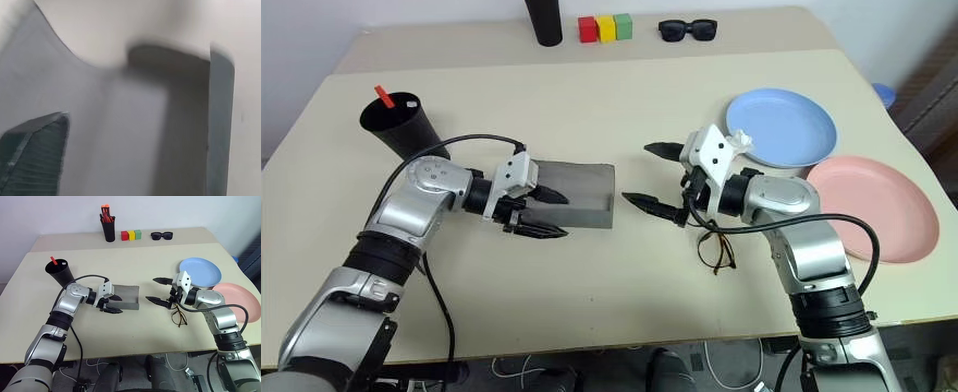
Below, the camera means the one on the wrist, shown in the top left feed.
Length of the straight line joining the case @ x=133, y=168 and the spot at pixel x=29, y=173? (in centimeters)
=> 8.7
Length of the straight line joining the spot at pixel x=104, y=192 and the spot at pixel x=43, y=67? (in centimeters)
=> 8.2
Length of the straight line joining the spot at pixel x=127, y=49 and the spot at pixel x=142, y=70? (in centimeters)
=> 2.0
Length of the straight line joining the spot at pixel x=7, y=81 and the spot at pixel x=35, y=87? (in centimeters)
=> 1.5
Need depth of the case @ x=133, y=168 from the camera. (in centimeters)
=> 15.6
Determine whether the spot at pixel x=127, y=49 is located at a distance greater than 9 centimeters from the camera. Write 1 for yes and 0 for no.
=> 1
